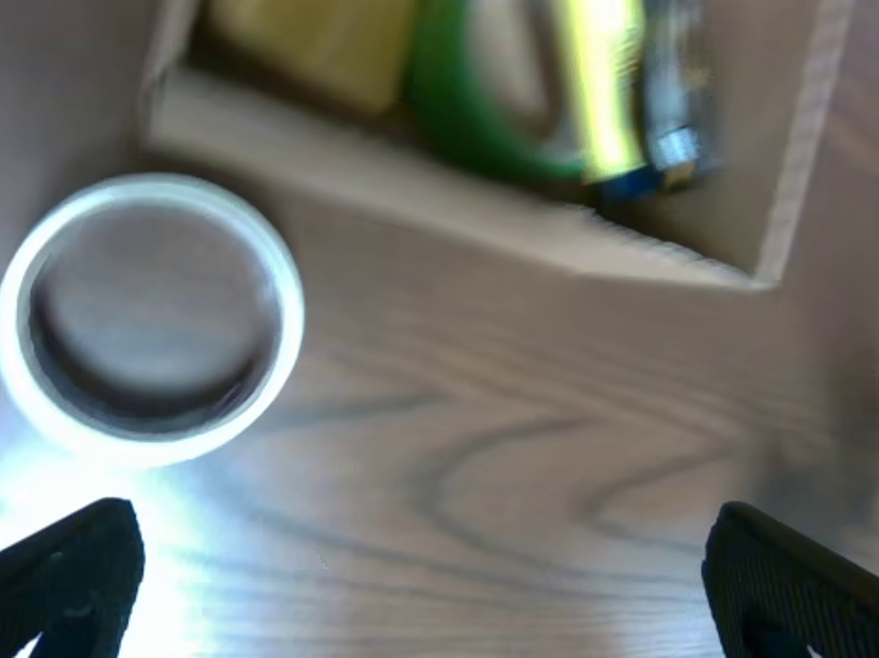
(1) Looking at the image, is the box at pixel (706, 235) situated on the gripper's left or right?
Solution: right
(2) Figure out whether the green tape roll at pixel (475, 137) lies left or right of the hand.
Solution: right
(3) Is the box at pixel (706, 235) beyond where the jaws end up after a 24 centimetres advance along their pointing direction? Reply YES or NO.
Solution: NO
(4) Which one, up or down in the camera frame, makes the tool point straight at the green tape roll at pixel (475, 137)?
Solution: up
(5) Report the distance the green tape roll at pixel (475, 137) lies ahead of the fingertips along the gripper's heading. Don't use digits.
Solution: fifteen centimetres
